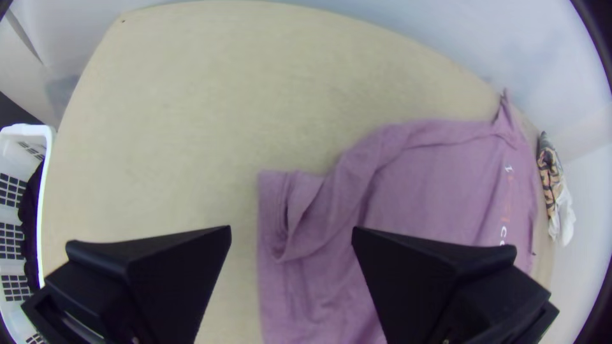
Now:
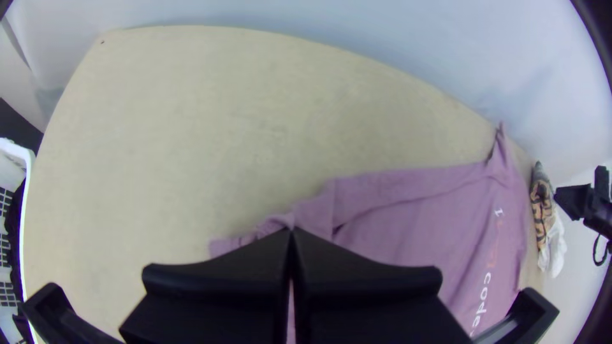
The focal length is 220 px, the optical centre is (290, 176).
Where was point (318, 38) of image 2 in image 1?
[334, 11]
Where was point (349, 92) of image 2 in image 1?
[367, 54]
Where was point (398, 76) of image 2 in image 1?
[408, 43]
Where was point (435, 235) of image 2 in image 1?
[453, 179]
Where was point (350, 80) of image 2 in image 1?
[367, 45]
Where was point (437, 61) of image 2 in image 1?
[442, 31]
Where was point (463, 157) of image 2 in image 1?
[472, 115]
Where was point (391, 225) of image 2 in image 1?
[414, 165]
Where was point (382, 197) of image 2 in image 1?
[404, 140]
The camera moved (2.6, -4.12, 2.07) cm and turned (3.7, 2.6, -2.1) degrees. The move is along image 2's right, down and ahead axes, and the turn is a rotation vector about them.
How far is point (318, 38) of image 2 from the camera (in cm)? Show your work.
In image 1: (334, 11)
Lens distortion: too large to triangulate
Depth by eye ~ 26.2 cm
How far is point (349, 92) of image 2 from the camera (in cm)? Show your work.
In image 1: (367, 54)
Lens distortion: too large to triangulate
Depth by eye ~ 23.3 cm
